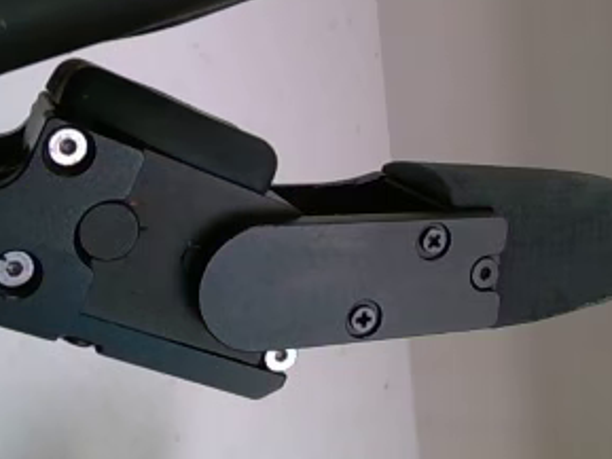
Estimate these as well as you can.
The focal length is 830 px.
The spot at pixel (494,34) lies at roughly 53.7 centimeters from the camera.
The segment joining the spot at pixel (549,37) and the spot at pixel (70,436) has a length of 39.4 centimeters.
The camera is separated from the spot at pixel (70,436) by 26.1 centimeters.
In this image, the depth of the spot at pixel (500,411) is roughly 62.6 centimeters.
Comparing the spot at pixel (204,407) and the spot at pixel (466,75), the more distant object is the spot at pixel (466,75).
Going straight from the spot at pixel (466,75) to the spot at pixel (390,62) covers 5.4 centimeters.
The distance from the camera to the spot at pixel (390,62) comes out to 56.9 centimeters.
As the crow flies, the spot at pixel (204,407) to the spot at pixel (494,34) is 32.3 centimeters.
